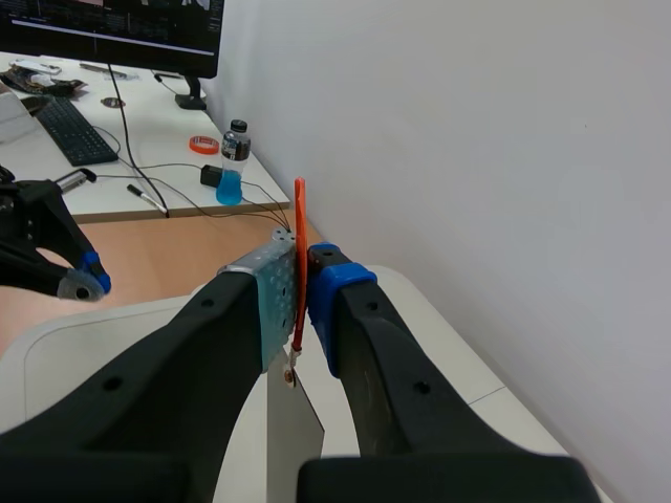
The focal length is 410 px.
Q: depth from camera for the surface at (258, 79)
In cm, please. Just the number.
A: 127.2
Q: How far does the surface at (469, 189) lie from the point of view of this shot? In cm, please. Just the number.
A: 71.8
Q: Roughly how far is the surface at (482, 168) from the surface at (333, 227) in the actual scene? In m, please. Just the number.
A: 0.453
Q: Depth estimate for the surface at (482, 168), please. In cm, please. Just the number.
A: 69.0
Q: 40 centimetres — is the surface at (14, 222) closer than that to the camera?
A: Yes.
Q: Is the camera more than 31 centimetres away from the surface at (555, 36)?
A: Yes.
